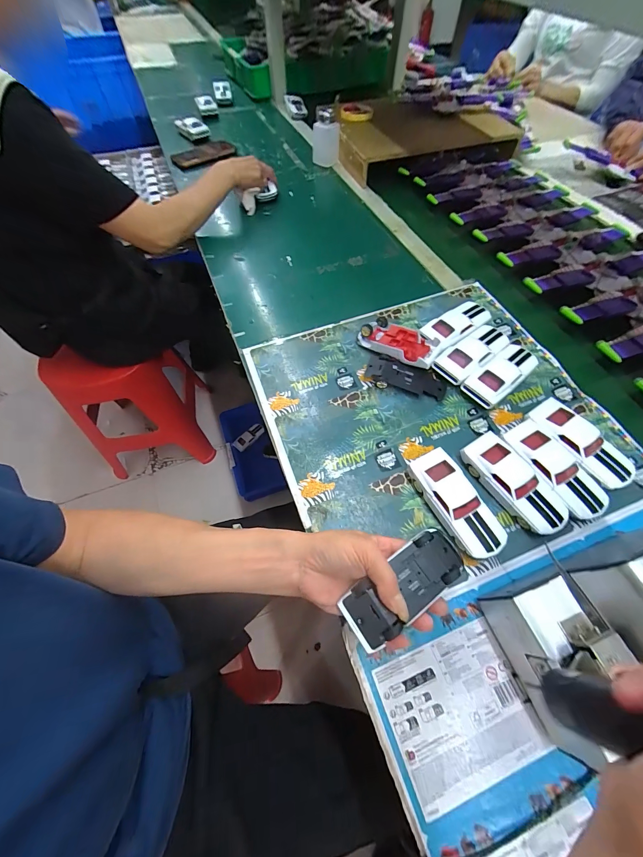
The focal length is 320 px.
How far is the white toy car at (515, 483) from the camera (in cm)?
38.6
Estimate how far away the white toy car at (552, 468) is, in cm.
39.3
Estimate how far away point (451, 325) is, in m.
0.501
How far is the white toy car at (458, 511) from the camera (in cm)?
37.5
